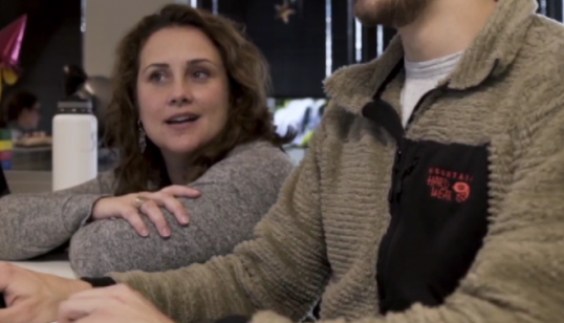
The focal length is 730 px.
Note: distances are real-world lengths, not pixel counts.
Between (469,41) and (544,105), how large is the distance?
0.27 m

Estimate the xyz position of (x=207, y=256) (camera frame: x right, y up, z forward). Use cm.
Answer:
(-13, -16, 124)

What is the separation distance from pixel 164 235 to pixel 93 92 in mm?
1123

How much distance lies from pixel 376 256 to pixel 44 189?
1383mm

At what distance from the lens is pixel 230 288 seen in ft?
3.51

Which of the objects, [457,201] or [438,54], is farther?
[438,54]

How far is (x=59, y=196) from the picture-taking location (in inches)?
57.1

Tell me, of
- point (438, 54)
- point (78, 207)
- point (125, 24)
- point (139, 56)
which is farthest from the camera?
point (125, 24)

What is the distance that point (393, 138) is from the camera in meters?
0.98

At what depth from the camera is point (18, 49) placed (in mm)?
2158

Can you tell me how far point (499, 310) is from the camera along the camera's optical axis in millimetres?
641

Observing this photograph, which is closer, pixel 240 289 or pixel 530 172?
pixel 530 172

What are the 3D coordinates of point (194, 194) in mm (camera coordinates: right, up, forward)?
(-153, -57, 1276)

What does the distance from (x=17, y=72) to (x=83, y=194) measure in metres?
0.90

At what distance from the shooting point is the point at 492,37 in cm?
87

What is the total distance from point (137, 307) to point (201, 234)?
0.45 m

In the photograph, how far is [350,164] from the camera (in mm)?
1035

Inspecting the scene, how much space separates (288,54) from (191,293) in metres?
5.37

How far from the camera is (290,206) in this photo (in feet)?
3.73

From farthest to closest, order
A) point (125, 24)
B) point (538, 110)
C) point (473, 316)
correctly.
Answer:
point (125, 24) → point (538, 110) → point (473, 316)

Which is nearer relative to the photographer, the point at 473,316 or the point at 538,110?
the point at 473,316

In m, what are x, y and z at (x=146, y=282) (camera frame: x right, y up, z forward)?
(-0.18, -0.16, 1.00)

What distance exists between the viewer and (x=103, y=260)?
1.19m
